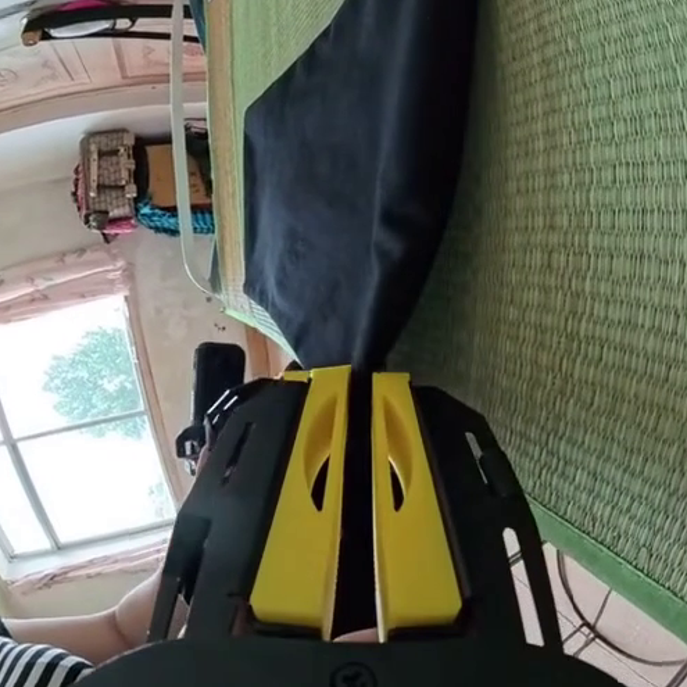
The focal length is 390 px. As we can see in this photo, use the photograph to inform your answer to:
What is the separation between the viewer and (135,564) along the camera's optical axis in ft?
10.13

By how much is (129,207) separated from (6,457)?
265.9 centimetres

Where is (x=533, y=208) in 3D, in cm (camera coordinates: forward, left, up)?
(14.4, -7.6, 5.6)

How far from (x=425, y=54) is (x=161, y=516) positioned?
4187 millimetres

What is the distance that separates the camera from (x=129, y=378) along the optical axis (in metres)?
3.03

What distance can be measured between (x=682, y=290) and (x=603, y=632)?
99.4 cm

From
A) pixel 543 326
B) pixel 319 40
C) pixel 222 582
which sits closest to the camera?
pixel 222 582

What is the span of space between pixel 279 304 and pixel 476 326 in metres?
0.22

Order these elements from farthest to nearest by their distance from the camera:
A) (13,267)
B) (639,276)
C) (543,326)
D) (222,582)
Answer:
(13,267) > (543,326) > (639,276) > (222,582)

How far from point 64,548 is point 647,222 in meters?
4.67

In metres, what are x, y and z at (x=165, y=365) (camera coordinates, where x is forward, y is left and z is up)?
(2.994, 1.445, -0.157)

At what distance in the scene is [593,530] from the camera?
0.12m

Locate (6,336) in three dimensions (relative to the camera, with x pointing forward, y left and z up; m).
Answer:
(2.505, 2.748, 0.131)

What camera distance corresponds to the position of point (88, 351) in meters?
2.83

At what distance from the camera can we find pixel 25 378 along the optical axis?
2.66 meters

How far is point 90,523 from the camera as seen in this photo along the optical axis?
3142mm

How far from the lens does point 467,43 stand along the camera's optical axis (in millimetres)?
151

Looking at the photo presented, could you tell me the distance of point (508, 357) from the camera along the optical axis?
0.16 m

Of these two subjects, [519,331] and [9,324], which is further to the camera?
[9,324]

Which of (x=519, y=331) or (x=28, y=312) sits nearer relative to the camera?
(x=519, y=331)

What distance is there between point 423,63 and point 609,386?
159 mm

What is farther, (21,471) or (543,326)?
(21,471)

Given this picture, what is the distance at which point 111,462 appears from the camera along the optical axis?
123.13 inches
